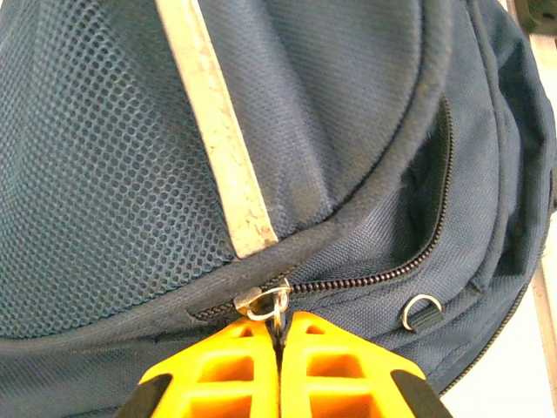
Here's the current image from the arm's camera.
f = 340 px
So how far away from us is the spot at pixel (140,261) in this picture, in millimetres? About 81 millimetres.
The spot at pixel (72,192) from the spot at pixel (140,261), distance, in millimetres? About 24 millimetres.
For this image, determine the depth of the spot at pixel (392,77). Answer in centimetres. About 8.0 centimetres.
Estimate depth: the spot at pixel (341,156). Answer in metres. About 0.084 metres.
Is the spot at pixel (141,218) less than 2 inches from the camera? No.
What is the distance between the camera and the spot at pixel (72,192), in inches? About 3.2 inches.
